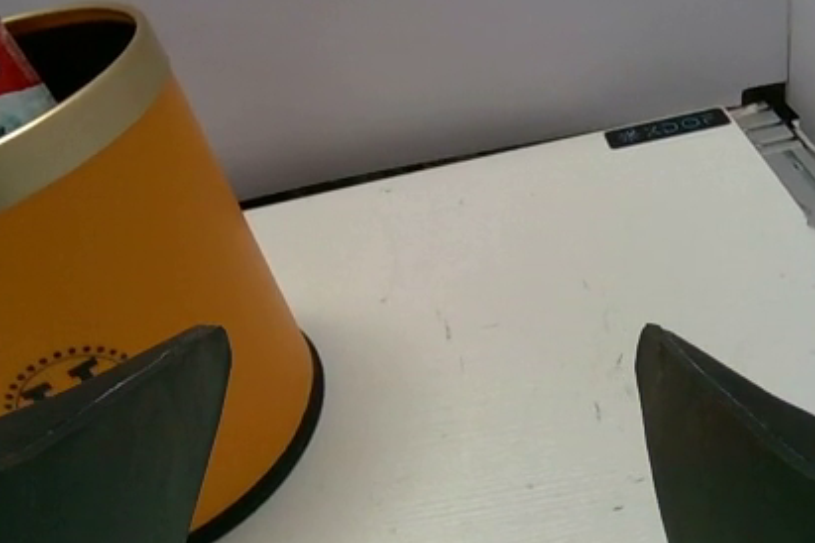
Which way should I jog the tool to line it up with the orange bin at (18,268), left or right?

For the orange bin at (18,268), it's left.

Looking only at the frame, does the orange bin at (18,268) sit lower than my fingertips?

No.

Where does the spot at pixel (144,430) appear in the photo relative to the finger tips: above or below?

The spot at pixel (144,430) appears below the finger tips in the photo.

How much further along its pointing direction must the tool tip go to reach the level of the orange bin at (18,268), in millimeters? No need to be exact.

The orange bin at (18,268) is 131 mm ahead.

